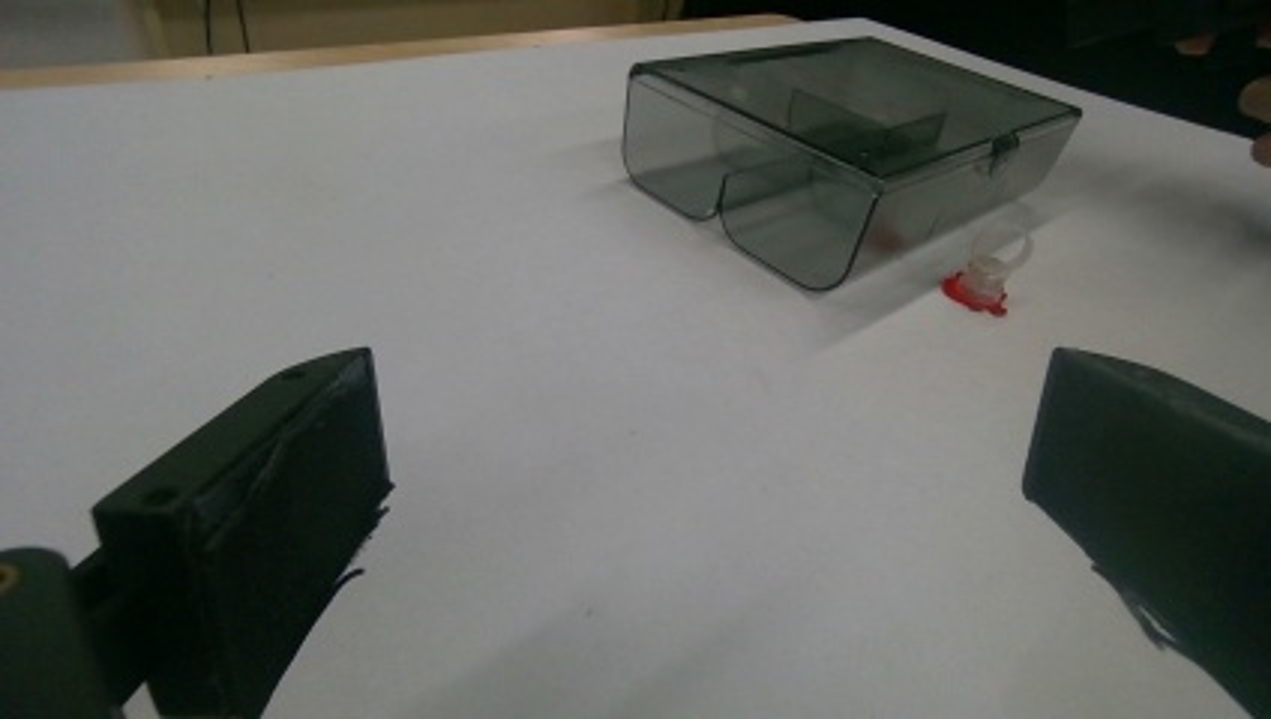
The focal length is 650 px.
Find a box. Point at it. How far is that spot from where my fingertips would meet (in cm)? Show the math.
Where the fingertips would meet: at (693, 371), depth ≈ 11.2 cm
Box: at (810, 187), depth ≈ 22.3 cm
Ahead = object depth - fingertip depth = 22.3 - 11.2 = 11.1 cm
Right of the fingertips ≈ 5.0 cm
Down from the fingertips ≈ -6.1 cm
Distance = √(ahead² + right² + down²) = √(11.1² + 5.0² + (-6.1)²) = 13.6 cm
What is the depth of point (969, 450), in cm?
18.9
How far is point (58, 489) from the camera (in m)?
0.142
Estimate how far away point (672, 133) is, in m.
0.262
